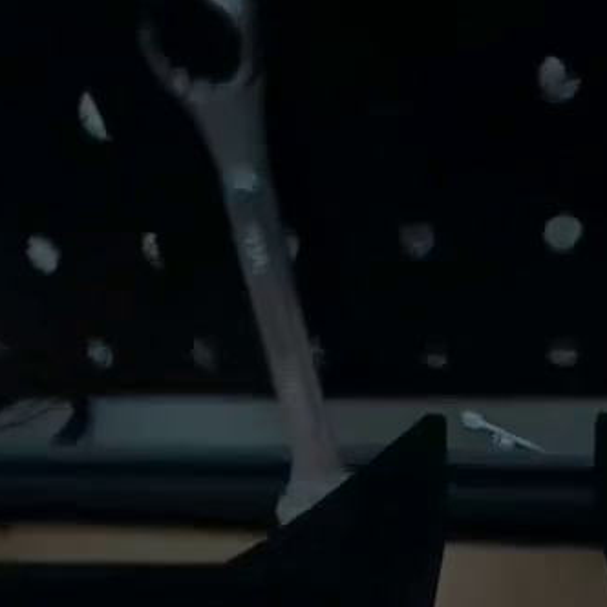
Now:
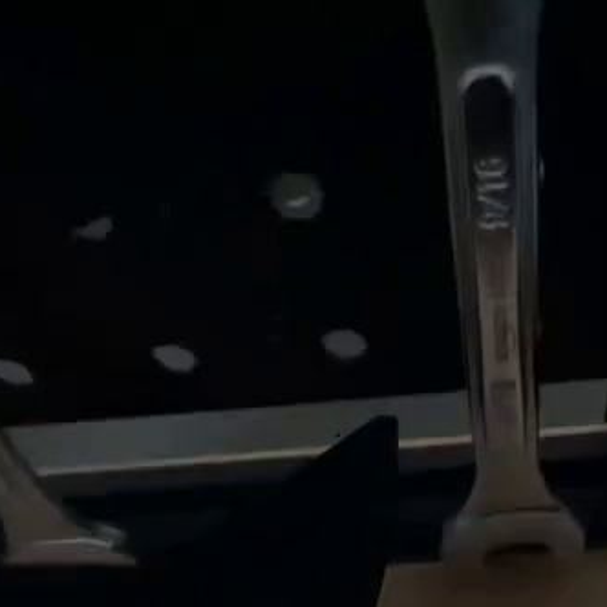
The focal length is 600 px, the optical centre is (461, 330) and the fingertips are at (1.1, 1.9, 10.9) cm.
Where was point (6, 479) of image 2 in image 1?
[313, 425]
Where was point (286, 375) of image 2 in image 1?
[512, 376]
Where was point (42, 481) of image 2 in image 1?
[331, 434]
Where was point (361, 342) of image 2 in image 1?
[577, 350]
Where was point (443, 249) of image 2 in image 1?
out of view
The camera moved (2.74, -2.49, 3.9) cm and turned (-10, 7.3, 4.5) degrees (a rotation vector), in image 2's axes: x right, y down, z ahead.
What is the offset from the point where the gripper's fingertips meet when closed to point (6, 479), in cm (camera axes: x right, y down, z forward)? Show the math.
In image 1: (313, 425)
Lens distortion: small
Without the rotation = (313, 425) rotated by (10, -7.3, -4.5) degrees = (236, 336)
Parallax in x = 236 - 6 = 230 px
Pixels from centre = 236 - 461 = -225 px
Depth = (focal length × move right - pixels from centre × move ahead) / parallax = (600 × 2.74 - (-225) × 3.9) / 230 = (1644 - (-877.5)) / 230 = 2521.5 / 230 = 11.0 cm
Right of the camera ≈ -8.5 cm
Down from the camera ≈ 2.8 cm
From the fingertips = (right, down, depth) - fingertips = (-8.5, 2.8, 11.0) - (1.1, 1.9, 10.9) = (-9.6, 0.9, 0.1) cm
Between the fingers? no
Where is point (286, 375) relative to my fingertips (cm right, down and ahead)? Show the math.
In image 1: (512, 376)
Lens distortion: small
Without the rotation = (512, 376) rotated by (10, -7.3, -4.5) degrees = (435, 270)
Parallax in x = 435 - 286 = 149 px
Pixels from centre = 435 - 461 = -26 px
Depth = (focal length × move right - pixels from centre × move ahead) / parallax = (600 × 2.74 - (-26) × 3.9) / 149 = (1644 - (-101.4)) / 149 = 1745.4 / 149 = 11.7 cm
Right of the camera = (x - centre x) × depth / focal length = (286 - 461) × 11.7 / 600 = -3.4 cm
Down from the camera = (y - centre y) × depth / focal length = (375 - 330) × 11.7 / 600 = 0.9 cm
From the fingertips = (right, down, depth) - fingertips = (-3.4, 0.9, 11.7) - (1.1, 1.9, 10.9) = (-4.5, -1.0, 0.8) cm
Between the fingers? maybe
